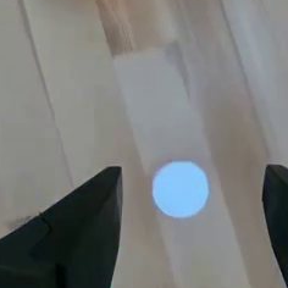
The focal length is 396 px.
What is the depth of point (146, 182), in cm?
24.5
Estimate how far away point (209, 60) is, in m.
0.253
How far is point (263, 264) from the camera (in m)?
0.245
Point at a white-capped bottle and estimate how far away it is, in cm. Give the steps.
Position in the image: (181, 190)
Endpoints: (151, 189), (209, 189)
Apparent size = 209 − 151 = 58 px
True size ≈ 2.7 cm
Depth = focal length × true size ÷ apparent size = 396 × 2.7 ÷ 58 = 18.4 cm
